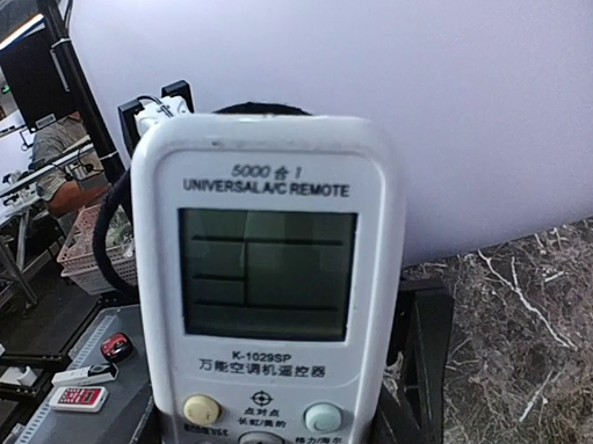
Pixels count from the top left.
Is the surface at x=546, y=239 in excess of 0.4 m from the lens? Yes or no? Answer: yes
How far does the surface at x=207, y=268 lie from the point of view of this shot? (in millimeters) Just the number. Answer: 74
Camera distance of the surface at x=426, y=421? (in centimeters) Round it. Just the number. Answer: 14
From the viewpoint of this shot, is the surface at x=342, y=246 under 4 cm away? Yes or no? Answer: no
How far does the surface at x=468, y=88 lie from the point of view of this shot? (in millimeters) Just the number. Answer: 611
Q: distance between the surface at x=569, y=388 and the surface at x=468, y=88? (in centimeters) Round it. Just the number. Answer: 49
